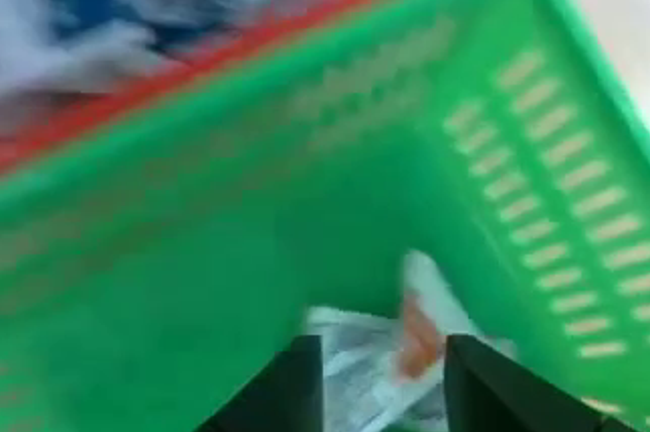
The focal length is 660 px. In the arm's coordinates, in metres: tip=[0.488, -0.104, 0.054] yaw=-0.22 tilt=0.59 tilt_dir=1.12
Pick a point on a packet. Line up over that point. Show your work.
Packet: at (380, 360)
Where the gripper would land: (348, 382)
Offset right in the image ≈ 0.008 m
Offset up in the image ≈ 0.006 m
Image right, in the arm's axes = (cos(yaw), sin(yaw)) = (cos(-0.22), sin(-0.22)) = (0.976, -0.218)
Image up, in the arm's axes = (-sin(yaw), cos(yaw)) = (0.218, 0.976)
Move = offset right × image right + offset up × image up = 0.008 × (0.976, -0.218) + 0.006 × (0.218, 0.976) = (0.009, 0.004) m
Target = tip + move = (0.488, -0.104) + (0.009, 0.004) = (0.497, -0.100) m
Length of the move = √(0.009² + 0.004²) = 0.010 m
Lined up already (within 0.02 m)? 0.010 < 0.02, so yes
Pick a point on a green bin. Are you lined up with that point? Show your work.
Green bin: at (582, 223)
Where the gripper would land: (348, 382)
Offset right in the image ≈ 0.053 m
Offset up in the image ≈ 0.037 m
Image right, in the arm's axes = (cos(yaw), sin(yaw)) = (cos(-0.22), sin(-0.22)) = (0.976, -0.218)
Image up, in the arm's axes = (-sin(yaw), cos(yaw)) = (0.218, 0.976)
Move = offset right × image right + offset up × image up = 0.053 × (0.976, -0.218) + 0.037 × (0.218, 0.976) = (0.060, 0.025) m
Target = tip + move = (0.488, -0.104) + (0.060, 0.025) = (0.548, -0.079) m
Length of the move = √(0.060² + 0.025²) = 0.065 m
Lined up (within 0.02 m)? 0.065 ≥ 0.02, so no
